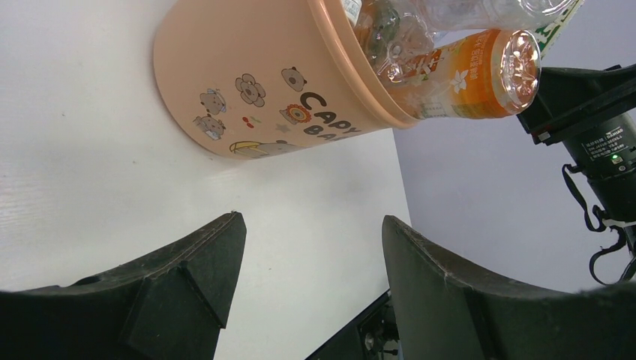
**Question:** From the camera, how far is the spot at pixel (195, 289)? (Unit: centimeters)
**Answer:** 9.4 centimeters or so.

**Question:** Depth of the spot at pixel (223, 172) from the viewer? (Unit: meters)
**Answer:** Around 0.416 meters.

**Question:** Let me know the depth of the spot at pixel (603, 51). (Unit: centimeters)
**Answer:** The camera is 65.0 centimeters from the spot at pixel (603, 51).

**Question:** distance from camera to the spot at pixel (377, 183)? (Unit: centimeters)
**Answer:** Roughly 76.1 centimeters from the viewpoint.

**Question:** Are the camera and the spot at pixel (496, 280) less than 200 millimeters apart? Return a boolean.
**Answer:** True

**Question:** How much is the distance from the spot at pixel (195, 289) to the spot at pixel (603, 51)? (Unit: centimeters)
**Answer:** The distance is about 87.3 centimeters.

